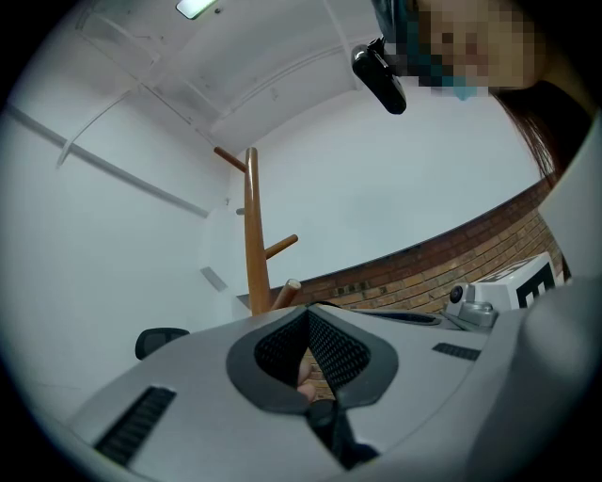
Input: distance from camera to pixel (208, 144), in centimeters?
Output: 124.6
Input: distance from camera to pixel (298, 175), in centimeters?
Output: 101.2
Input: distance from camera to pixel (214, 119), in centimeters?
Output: 114.9
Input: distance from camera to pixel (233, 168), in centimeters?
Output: 149.9
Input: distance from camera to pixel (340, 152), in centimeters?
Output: 91.0
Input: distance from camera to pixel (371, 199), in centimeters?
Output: 73.7
